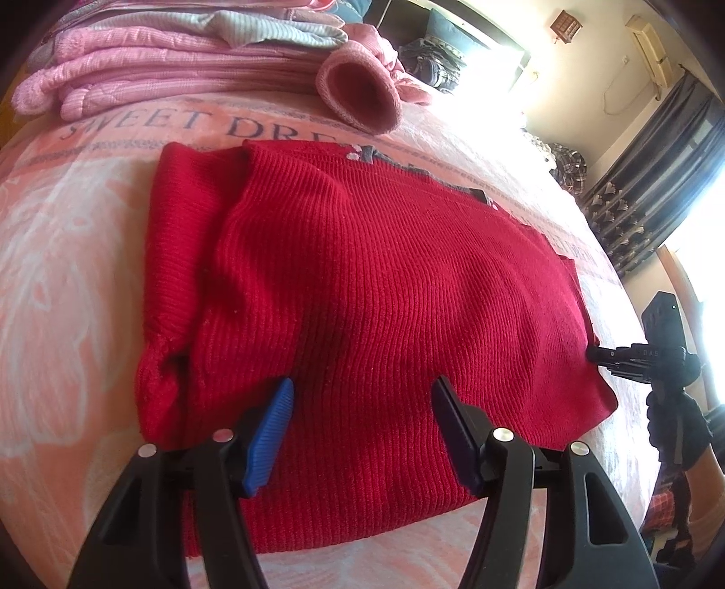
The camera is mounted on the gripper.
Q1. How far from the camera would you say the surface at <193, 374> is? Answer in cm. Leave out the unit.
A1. 9.4

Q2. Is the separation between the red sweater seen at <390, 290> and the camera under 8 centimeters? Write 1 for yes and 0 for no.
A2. 0

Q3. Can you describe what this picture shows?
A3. A red knitted garment lies on a bed in front of a pile of folded pink clothes, with black gripper jaws in the foreground and a gloved hand holding another gripper at the right.

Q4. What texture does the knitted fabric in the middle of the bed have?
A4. Fine ribbed lines

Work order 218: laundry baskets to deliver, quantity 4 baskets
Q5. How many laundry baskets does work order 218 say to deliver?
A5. 4 baskets

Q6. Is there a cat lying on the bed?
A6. No, there isn't.

